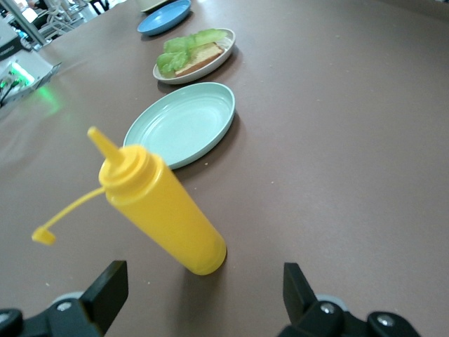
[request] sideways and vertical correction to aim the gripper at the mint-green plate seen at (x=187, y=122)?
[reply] Left by 52 millimetres, then up by 105 millimetres.
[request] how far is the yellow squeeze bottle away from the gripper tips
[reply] 70 millimetres.
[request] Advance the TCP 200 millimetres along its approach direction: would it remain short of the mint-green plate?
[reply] Yes.
